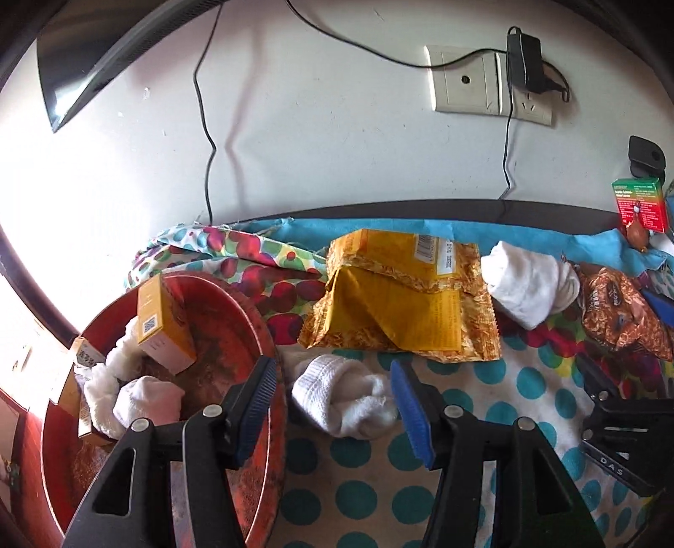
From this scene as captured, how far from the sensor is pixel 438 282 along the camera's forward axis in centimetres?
17.5

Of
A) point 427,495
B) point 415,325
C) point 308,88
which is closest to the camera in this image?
point 427,495

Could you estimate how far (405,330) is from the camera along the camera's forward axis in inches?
6.46

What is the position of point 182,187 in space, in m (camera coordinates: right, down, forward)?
(-0.239, -0.165, 0.338)

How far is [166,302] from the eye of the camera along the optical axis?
0.650 feet

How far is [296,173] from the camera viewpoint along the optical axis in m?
0.312

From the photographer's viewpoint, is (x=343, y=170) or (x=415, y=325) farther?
(x=343, y=170)

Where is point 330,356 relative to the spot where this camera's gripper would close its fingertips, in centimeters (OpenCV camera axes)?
(-0.1, 0.1, 0.9)

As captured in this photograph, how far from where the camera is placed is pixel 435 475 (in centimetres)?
11.1

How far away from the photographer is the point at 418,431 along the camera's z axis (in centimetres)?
7.3

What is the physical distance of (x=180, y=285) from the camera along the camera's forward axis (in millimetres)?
238

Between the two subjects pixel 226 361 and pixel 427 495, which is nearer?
pixel 427 495

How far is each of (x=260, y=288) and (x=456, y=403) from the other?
0.194m

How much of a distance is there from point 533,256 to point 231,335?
0.796 ft

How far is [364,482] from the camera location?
0.117 meters

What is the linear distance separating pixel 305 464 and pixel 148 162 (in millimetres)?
457

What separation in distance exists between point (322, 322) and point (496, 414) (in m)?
0.128

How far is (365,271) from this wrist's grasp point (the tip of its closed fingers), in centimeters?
6.4

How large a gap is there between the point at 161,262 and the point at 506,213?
0.450 m

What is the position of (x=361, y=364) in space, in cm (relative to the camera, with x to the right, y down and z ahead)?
(1.5, 3.9, 13.4)

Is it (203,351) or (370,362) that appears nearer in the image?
(370,362)

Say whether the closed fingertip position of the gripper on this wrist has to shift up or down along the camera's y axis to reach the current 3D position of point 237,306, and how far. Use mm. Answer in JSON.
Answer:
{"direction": "up", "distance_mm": 24}

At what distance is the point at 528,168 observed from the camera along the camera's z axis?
9.62 inches

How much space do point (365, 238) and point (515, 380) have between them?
14.8 cm

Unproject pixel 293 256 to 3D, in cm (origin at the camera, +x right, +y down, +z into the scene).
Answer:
(-3.7, -3.3, 24.4)

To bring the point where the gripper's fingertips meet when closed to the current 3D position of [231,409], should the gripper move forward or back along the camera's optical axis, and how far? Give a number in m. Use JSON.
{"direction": "back", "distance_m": 0.055}

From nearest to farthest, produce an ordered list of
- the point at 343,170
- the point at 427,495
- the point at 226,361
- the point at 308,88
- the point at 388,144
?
the point at 427,495 → the point at 226,361 → the point at 308,88 → the point at 388,144 → the point at 343,170
